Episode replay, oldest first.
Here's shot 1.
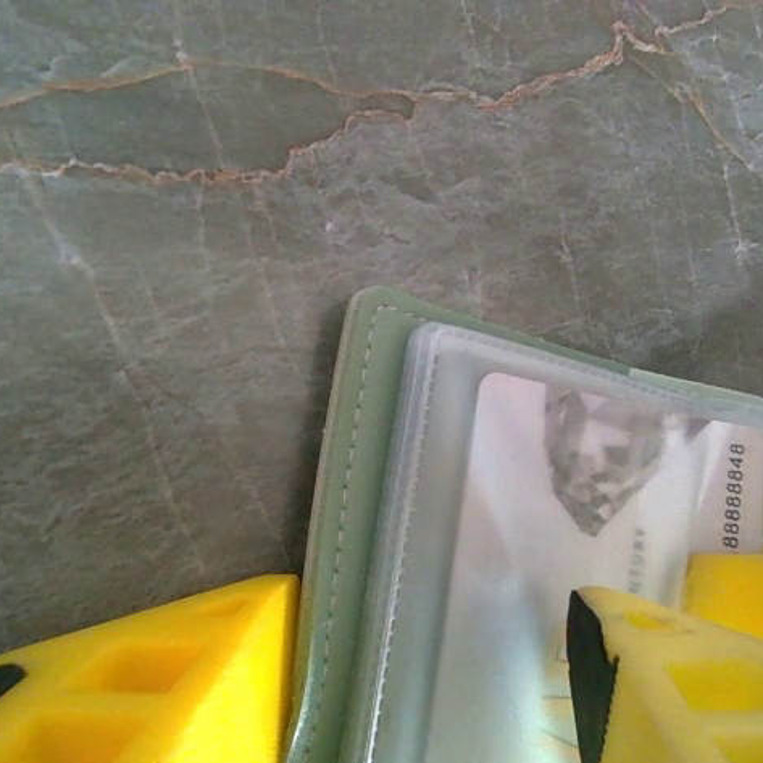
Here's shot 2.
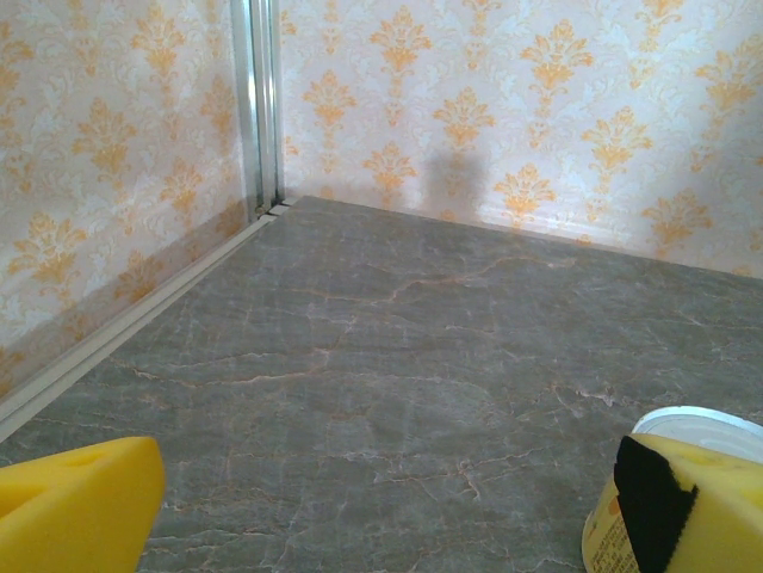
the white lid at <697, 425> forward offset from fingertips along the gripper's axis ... 0.07 meters.
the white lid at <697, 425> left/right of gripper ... Right.
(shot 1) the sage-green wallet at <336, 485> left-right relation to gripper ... Left.
